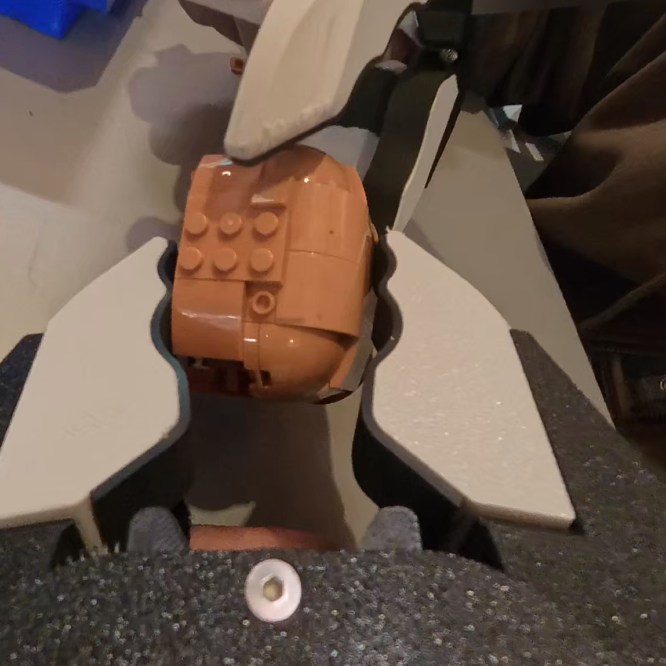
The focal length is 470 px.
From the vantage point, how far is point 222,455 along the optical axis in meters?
0.159

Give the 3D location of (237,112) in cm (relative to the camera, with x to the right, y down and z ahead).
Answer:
(-1.9, -4.3, 8.4)

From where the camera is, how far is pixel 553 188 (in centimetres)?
34.3

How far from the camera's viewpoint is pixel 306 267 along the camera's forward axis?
97 mm

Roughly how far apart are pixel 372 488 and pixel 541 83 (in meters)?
0.368

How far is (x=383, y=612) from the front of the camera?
0.053 meters

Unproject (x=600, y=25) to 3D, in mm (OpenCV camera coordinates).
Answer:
(175, -206, 308)

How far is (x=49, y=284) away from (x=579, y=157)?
31.9 cm

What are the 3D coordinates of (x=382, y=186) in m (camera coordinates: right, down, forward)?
(0.017, -0.052, 0.160)

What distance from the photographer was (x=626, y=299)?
0.275m

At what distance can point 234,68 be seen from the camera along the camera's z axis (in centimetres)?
23.7

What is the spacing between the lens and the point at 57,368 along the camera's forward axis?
7.8 centimetres

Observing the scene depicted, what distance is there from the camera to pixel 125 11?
21.6cm

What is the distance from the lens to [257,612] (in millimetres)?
52

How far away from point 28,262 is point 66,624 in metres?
0.136
